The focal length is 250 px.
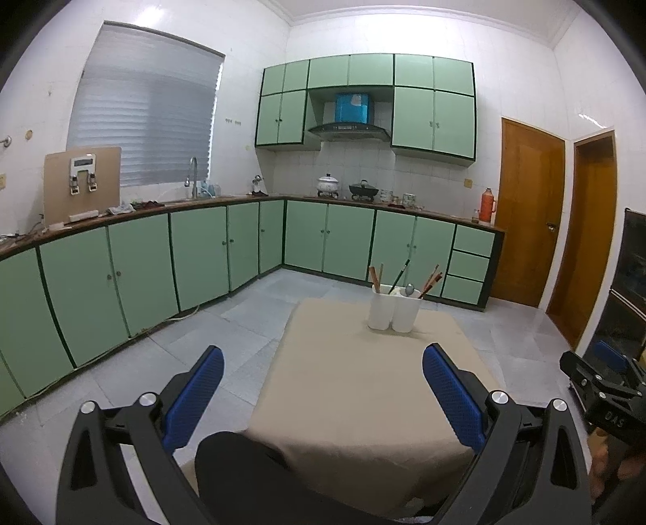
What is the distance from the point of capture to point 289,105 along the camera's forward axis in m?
2.172

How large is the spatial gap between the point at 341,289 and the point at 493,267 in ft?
4.639

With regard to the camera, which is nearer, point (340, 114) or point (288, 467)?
point (288, 467)

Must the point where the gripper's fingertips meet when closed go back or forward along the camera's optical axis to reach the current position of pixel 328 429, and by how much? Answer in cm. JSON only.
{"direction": "forward", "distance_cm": 25.6}

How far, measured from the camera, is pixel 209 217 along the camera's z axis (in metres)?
1.551

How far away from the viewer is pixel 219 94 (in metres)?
1.792

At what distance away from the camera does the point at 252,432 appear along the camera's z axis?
0.365m

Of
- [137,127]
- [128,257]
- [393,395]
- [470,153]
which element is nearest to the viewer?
[393,395]

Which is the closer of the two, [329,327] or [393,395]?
[393,395]

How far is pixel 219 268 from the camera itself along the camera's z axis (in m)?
1.743

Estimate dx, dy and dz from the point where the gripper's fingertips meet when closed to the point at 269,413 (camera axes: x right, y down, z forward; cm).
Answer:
(-9.8, 22.6, 27.7)

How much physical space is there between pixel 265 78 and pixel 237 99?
0.515m

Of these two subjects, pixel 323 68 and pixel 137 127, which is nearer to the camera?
pixel 137 127

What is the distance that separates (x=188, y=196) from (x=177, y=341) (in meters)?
1.286

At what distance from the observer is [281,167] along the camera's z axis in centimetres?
289.8

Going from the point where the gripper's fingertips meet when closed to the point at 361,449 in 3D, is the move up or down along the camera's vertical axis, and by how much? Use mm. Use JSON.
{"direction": "down", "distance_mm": 270}

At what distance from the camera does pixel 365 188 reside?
2245 mm

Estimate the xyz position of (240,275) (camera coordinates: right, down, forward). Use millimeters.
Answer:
(-682, 8, 1990)

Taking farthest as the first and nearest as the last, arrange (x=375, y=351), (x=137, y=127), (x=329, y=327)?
(x=137, y=127)
(x=329, y=327)
(x=375, y=351)

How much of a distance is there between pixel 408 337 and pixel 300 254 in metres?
1.954

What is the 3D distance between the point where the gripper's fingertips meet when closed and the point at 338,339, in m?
0.549

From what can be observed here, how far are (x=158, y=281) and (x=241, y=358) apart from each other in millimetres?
702

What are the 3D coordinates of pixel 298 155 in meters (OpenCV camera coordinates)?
(-0.284, -1.445, 2.761)

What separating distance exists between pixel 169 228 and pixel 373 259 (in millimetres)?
1699

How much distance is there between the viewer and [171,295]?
139.8 cm

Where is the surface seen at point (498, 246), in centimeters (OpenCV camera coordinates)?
(150.3, -24.0, 171.9)

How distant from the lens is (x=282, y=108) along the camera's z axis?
2.214 m
